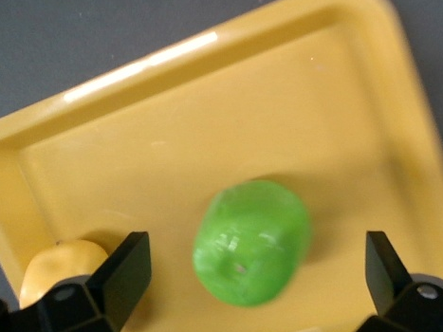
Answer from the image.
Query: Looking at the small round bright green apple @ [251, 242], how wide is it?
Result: ~67mm
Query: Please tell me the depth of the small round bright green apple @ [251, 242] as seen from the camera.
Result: ~213mm
